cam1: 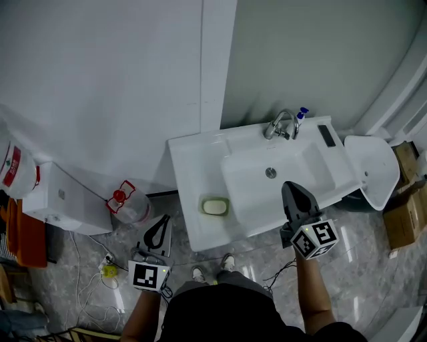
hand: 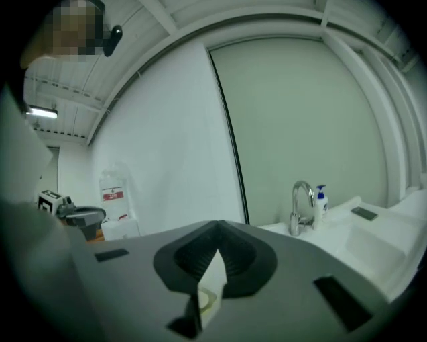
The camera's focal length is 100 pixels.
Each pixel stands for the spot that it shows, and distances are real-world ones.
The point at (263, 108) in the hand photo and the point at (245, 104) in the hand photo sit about 14 cm from each other.
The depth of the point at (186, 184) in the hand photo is 59 cm.
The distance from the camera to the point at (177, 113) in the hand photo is 64 cm.
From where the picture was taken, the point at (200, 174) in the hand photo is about 56 cm away.
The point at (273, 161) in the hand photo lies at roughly 58 cm from the camera.
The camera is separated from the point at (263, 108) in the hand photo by 59 cm.
